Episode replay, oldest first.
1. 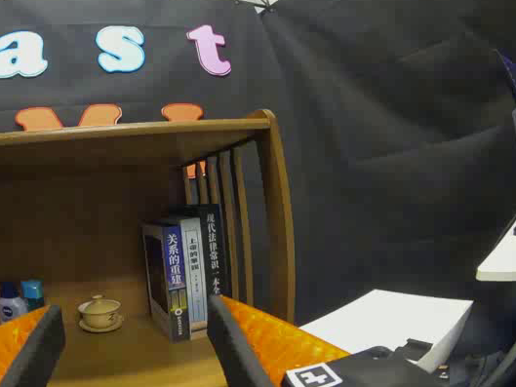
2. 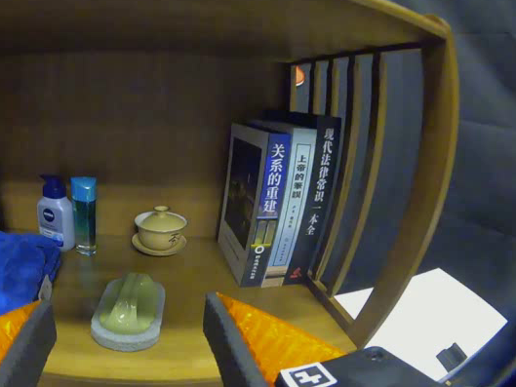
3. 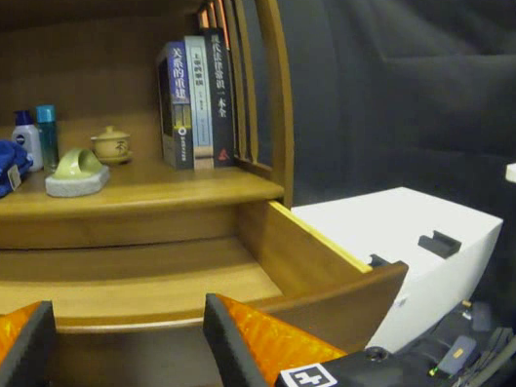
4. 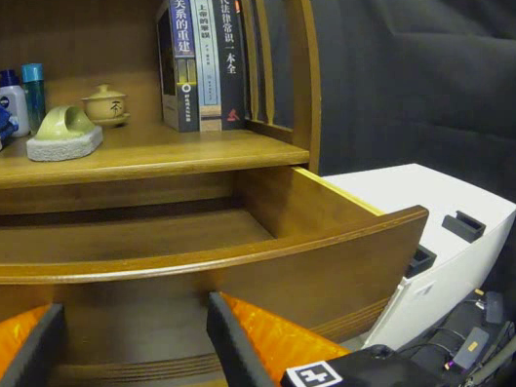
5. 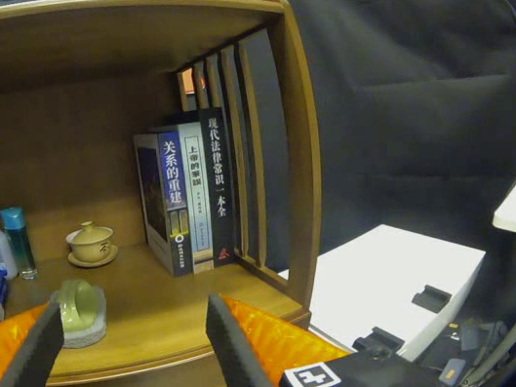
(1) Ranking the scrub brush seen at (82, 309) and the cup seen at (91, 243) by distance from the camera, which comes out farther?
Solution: That's the cup.
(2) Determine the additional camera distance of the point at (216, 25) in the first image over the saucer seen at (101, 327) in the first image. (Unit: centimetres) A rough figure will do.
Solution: Something like 96 centimeters.
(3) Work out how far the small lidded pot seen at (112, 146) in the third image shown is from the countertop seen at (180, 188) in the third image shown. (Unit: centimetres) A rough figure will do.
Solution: About 25 centimeters, straight-line.
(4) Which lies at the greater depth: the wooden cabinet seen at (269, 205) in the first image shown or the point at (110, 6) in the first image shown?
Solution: The point at (110, 6) in the first image shown, by depth.
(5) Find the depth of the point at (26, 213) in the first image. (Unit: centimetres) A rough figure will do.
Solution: Somewhere near 52 centimeters.
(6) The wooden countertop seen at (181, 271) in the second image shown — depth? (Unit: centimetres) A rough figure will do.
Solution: Approximately 47 centimeters.
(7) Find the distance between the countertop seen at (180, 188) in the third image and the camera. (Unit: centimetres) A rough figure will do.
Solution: 41 centimeters.
